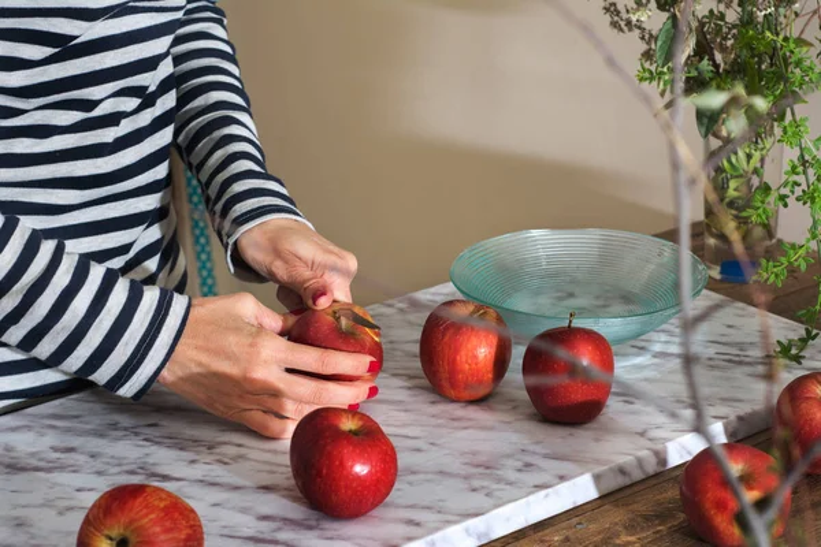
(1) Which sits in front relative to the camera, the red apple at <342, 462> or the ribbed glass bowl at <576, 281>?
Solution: the red apple
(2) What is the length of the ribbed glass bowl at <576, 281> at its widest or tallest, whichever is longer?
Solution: 0.23 m
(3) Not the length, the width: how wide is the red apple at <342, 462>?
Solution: 0.08 m
